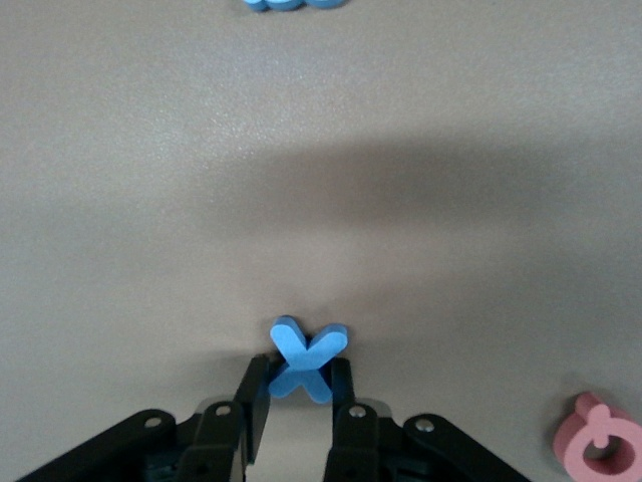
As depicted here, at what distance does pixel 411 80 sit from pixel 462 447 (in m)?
0.118

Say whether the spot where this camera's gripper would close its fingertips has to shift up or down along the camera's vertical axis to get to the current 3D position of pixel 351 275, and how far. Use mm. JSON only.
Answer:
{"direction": "up", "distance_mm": 50}

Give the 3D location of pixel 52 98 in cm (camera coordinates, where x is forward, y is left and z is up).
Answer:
(14.5, 10.2, 5.5)

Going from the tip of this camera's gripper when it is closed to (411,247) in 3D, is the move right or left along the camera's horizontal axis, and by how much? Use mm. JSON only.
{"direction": "right", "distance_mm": 45}

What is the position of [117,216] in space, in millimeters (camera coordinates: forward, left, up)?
(155, 83, 12)

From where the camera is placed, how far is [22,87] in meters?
0.145

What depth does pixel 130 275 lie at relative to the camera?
161mm

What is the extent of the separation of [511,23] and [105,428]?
237 millimetres

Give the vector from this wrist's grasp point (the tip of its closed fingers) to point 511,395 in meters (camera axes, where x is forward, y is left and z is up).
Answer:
(0.003, -0.091, -0.002)

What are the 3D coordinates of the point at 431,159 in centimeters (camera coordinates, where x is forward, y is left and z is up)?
(14.5, -4.0, 3.2)

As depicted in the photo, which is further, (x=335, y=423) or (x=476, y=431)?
(x=476, y=431)

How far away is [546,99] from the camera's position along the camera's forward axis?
139 millimetres

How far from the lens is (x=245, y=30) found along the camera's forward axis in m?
0.137

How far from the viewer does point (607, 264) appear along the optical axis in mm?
152

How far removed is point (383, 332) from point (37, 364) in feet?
0.507

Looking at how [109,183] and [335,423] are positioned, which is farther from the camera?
[109,183]

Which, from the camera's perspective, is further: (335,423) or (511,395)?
(511,395)

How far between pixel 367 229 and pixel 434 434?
2.97 inches

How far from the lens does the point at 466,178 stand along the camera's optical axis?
14.7 cm

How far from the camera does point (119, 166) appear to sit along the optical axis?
5.91 inches

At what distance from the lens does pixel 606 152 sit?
0.468 ft

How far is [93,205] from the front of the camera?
154 mm

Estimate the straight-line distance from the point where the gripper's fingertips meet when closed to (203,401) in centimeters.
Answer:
4.5

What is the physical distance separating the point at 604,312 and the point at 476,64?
0.365 ft

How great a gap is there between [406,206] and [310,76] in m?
0.059
